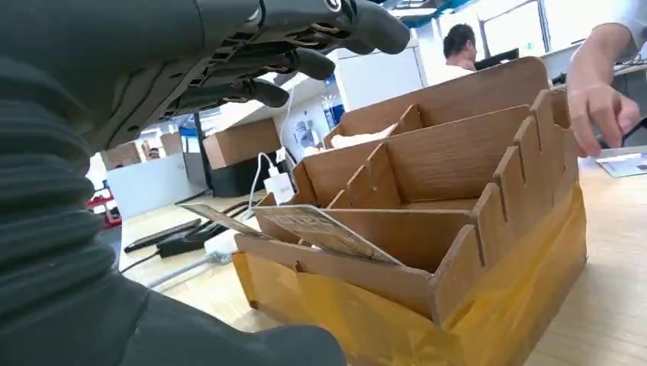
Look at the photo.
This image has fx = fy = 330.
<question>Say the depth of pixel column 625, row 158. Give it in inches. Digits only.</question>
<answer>14.7</answer>
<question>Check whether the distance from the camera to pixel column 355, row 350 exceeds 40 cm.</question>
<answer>no</answer>
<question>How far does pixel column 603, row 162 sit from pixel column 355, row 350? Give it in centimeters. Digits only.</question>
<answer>39.7</answer>
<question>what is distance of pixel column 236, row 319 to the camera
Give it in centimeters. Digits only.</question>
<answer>27.4</answer>
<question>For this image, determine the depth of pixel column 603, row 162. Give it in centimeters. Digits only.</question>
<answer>38.6</answer>
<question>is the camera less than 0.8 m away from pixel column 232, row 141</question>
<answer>no</answer>
